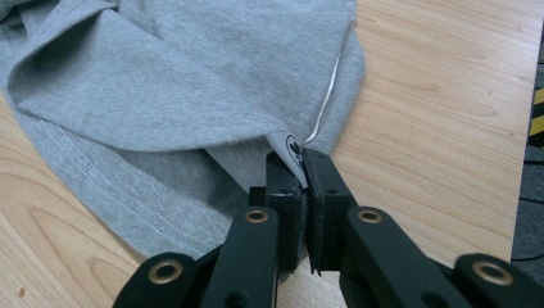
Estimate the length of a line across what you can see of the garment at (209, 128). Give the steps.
Real span ≈ 20.7 cm
Edge pixels: (23, 128), (341, 128)
Apparent span = 341 - 23 = 318 px
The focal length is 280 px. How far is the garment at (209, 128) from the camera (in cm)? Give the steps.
Depth = focal length × real span / apparent span = 280 × 20.7 / 318 = 18.2 cm
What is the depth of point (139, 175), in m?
0.161
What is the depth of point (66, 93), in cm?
18.6
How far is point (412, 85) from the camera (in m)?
0.215
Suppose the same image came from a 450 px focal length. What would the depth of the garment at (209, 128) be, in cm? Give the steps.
Depth = focal length × real span / apparent span = 450 × 20.7 / 318 = 29.3 cm
